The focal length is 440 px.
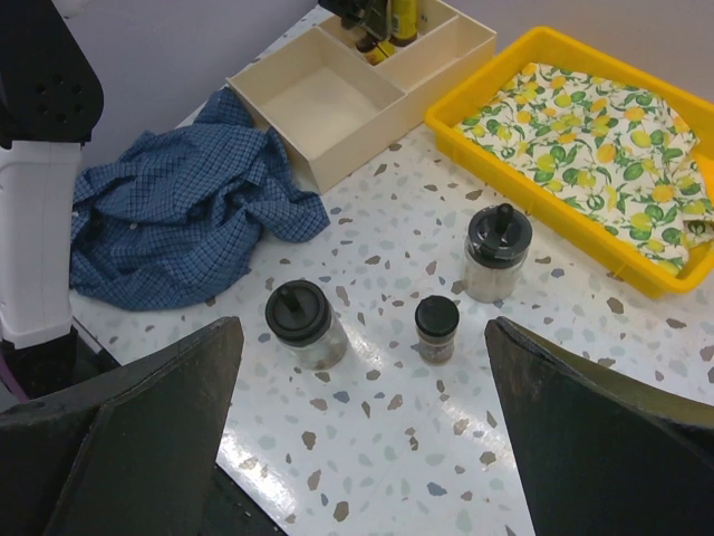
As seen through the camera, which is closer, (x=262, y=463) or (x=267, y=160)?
(x=262, y=463)

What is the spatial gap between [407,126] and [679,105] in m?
0.346

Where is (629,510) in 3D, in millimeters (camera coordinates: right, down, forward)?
(42, 38, 69)

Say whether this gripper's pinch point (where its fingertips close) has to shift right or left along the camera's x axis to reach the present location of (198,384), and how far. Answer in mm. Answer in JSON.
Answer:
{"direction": "left", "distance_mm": 42}

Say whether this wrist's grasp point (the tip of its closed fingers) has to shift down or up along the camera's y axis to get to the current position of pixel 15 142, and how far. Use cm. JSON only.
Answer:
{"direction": "up", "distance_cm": 11.4}

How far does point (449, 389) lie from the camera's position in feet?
1.562

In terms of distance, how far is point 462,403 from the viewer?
1.533 ft

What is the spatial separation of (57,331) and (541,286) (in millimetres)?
516

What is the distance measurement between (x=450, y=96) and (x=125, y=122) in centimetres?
49.8

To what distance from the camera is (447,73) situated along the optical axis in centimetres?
60.9

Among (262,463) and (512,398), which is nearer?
(512,398)

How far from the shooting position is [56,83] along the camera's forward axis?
308mm

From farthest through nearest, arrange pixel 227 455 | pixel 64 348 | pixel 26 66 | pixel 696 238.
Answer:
pixel 696 238, pixel 227 455, pixel 64 348, pixel 26 66

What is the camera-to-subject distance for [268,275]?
571 mm

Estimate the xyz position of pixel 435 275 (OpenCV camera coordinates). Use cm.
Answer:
(8.6, 0.0, 54.0)

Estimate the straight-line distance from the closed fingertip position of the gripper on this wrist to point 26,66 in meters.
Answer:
0.310

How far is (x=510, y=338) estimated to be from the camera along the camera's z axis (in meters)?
0.125

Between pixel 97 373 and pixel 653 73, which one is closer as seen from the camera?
pixel 97 373

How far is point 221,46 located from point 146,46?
13.3cm

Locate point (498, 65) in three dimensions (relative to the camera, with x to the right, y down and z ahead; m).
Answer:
(0.186, -0.294, 0.612)

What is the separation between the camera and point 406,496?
0.434m

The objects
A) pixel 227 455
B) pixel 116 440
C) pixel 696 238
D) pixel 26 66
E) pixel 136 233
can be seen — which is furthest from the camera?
pixel 136 233

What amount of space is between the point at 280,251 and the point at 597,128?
0.431 m

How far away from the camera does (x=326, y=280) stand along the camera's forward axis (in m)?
0.557

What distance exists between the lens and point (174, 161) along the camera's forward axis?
58.6 centimetres

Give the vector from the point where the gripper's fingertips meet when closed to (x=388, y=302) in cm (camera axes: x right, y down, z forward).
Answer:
(2.9, 1.5, 38.3)

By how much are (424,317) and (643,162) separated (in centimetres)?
33.6
